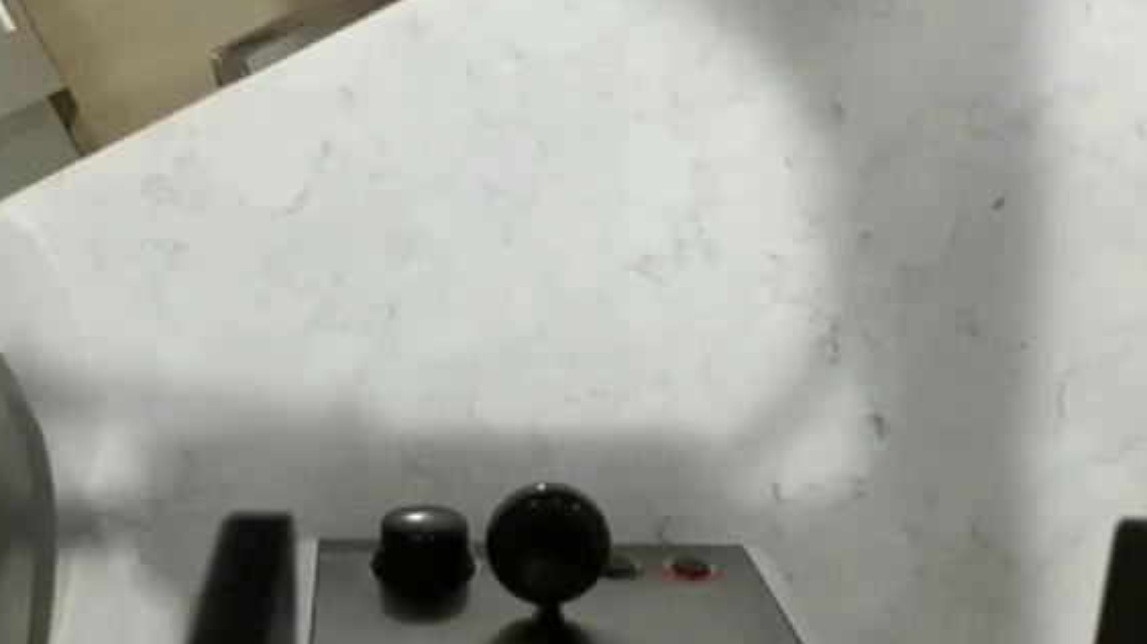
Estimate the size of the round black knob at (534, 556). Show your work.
Actual size ≈ 3.2 cm
Opposite edges: (505, 586), (590, 501)
Size in the image = √((590 - 505)² + (586 - 501)²) = 120 px
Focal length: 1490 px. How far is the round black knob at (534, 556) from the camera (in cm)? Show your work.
Depth = focal length × actual size / size in the image = 1490 × 3.2 / 120 = 39.7 cm
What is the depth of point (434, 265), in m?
0.453
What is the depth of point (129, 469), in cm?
46.8
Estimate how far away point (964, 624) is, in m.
0.495
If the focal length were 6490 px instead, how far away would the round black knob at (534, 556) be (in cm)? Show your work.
Depth = focal length × actual size / size in the image = 6490 × 3.2 / 120 = 173.1 cm
